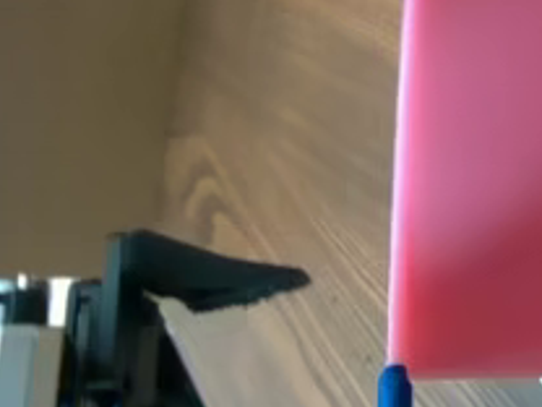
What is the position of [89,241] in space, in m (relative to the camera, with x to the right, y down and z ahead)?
(-0.208, 0.045, 1.052)

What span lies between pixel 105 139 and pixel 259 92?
0.32 m

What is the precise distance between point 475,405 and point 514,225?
356 millimetres

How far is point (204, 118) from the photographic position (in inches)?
35.06

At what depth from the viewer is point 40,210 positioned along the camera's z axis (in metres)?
1.02

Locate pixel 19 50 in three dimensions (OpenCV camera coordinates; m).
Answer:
(-0.259, -0.161, 0.941)

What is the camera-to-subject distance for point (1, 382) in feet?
1.01

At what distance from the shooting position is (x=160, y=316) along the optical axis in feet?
1.37

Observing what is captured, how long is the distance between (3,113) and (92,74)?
0.10 metres

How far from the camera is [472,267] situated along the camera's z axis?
0.344ft

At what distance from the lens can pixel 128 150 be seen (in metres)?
1.02

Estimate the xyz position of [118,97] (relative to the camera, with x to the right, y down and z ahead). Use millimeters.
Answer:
(-166, -119, 990)

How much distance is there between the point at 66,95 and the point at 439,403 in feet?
2.10

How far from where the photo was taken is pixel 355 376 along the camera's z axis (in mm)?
565

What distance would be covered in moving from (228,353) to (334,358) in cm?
22.7

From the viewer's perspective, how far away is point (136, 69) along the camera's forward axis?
98.5 centimetres

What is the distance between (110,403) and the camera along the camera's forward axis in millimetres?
367
